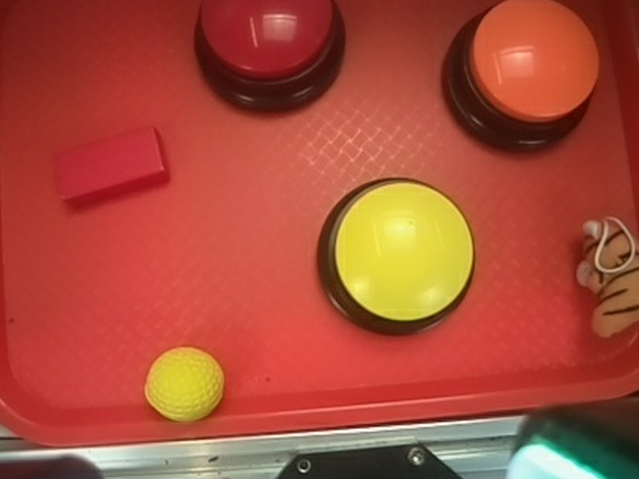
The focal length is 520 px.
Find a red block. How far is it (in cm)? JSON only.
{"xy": [122, 163], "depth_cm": 27.9}
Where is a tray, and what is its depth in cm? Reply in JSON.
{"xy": [78, 55], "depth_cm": 29.3}
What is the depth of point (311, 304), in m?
0.287
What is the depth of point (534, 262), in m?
0.291
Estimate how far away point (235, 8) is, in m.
0.266
